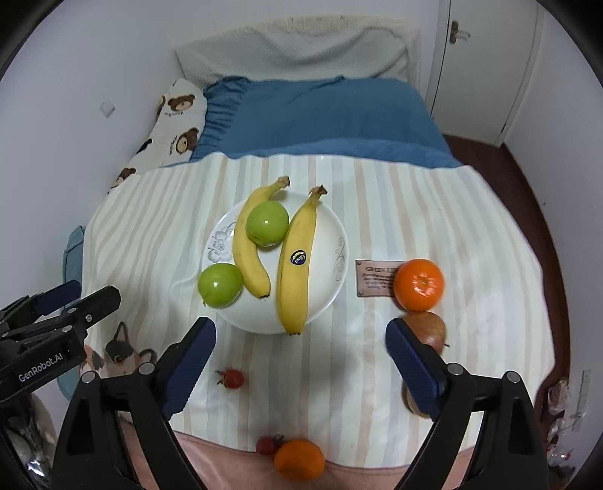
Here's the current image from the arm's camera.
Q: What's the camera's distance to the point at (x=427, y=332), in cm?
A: 19.1 centimeters
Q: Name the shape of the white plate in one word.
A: Round
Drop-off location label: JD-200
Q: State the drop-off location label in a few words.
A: JD-200
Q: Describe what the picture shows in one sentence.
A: Robot grippers reach over a striped cloth holding a white plate of bananas and green fruit, with other produce scattered around it and a blue bed behind.
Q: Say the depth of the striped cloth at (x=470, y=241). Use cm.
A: 24.1 centimeters
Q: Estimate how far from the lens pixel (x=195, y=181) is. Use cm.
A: 34.1 centimeters
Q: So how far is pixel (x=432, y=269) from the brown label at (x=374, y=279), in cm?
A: 6.6 centimeters
